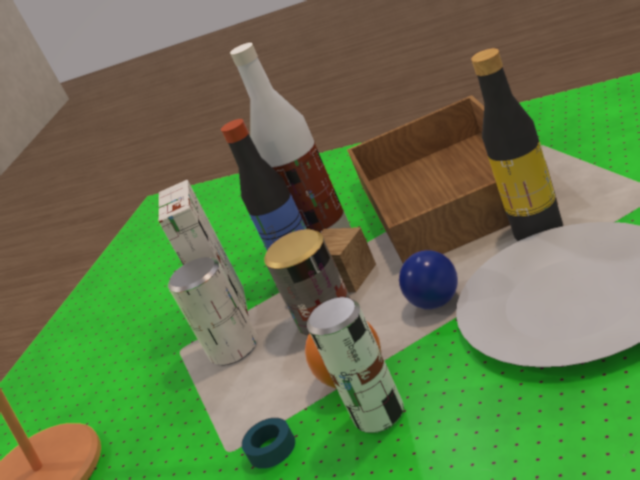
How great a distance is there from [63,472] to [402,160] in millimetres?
666

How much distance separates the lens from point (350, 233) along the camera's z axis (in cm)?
105.6

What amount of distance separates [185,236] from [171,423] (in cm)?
22.3

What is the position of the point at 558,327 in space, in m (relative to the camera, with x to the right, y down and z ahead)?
(0.240, 0.088, 0.840)

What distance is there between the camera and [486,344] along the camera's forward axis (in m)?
0.844

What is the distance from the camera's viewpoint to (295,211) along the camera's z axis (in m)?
1.084

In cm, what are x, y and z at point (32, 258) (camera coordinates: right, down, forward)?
(-119.1, 7.7, 346.4)

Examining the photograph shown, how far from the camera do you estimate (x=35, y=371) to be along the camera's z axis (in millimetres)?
1196

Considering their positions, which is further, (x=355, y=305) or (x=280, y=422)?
(x=280, y=422)

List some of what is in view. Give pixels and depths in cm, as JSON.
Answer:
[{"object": "can", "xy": [355, 364], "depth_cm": 77.4}]

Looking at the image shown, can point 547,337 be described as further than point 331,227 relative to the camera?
No

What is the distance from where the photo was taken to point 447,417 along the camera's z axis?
0.800 meters

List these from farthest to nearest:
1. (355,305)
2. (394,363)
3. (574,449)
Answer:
(394,363)
(355,305)
(574,449)

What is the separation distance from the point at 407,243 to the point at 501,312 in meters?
0.177

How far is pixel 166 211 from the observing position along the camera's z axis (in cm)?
102.3

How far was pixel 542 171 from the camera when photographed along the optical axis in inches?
37.39

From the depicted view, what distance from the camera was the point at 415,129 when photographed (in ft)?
4.164

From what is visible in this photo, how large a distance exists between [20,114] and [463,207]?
15.266ft
